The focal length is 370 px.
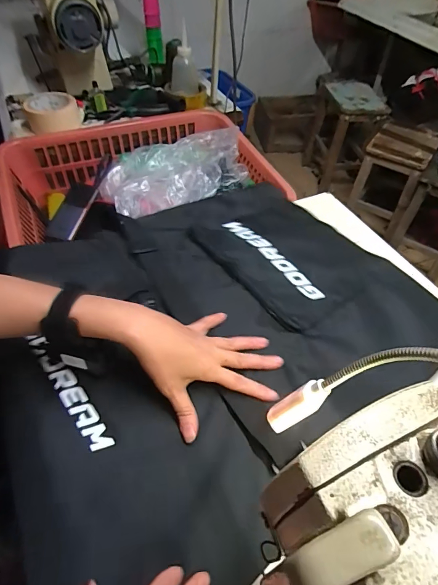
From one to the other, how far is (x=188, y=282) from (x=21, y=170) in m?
0.484

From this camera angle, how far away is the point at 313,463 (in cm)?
13.5

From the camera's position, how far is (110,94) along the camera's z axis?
2.895ft

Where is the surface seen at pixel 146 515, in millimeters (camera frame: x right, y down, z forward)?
(-64, 197, 327)

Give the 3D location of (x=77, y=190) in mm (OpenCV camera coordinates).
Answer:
(-269, -194, 705)

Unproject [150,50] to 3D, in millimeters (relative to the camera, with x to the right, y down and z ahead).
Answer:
(-170, -596, 919)

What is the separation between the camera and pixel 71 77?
2.672ft

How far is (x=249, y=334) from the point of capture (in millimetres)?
439

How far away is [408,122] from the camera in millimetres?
1601

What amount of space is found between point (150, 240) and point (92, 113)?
1.436 ft

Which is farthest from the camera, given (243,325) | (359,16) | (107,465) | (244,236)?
(359,16)

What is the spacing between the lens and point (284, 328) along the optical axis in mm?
446

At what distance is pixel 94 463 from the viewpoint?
0.351 meters

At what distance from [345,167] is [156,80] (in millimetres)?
1119

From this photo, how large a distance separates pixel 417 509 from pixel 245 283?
383 millimetres

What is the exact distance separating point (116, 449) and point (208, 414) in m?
0.095

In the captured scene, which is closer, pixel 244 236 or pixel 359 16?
pixel 244 236

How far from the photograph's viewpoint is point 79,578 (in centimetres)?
30.3

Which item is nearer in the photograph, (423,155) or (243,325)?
(243,325)

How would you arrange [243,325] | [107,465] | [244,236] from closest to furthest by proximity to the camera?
[107,465], [243,325], [244,236]

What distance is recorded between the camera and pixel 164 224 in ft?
1.880

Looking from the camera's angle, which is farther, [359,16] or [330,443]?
[359,16]

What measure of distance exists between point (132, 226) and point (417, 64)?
1549mm
